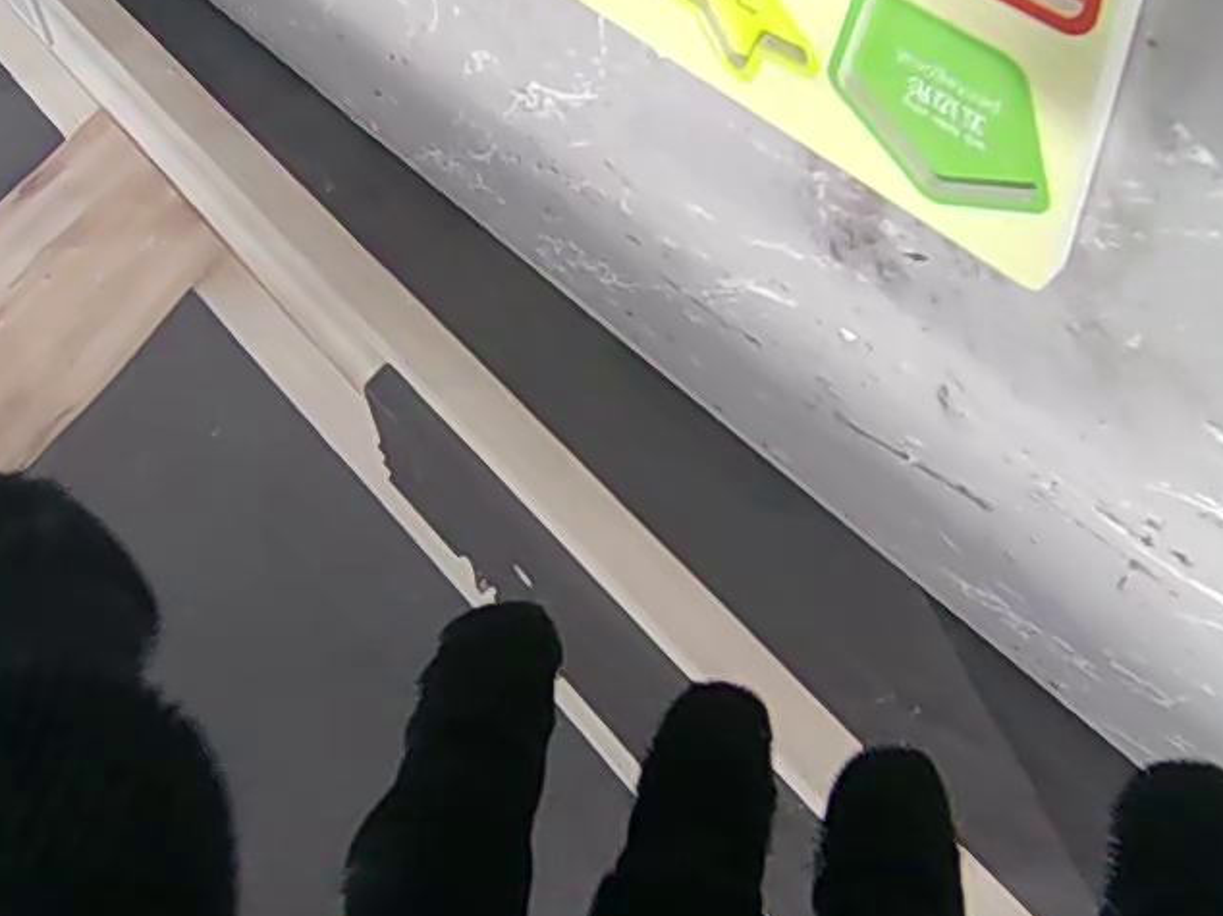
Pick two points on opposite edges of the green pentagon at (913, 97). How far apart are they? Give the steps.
Actual span ~ 4.4 cm
Endpoints: (831, 53), (1044, 167)
Apparent span = sqrt((1044 - 831)**2 + (167 - 53)**2) = 242 px
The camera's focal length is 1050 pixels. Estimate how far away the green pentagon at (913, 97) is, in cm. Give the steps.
Depth = focal length * actual span / apparent span = 1050 * 4.4 / 242 = 19.1 cm
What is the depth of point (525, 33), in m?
0.28
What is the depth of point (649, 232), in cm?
33.3
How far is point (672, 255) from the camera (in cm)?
33.1
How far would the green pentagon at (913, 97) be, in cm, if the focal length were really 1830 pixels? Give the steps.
Depth = focal length * actual span / apparent span = 1830 * 4.4 / 242 = 33.3 cm
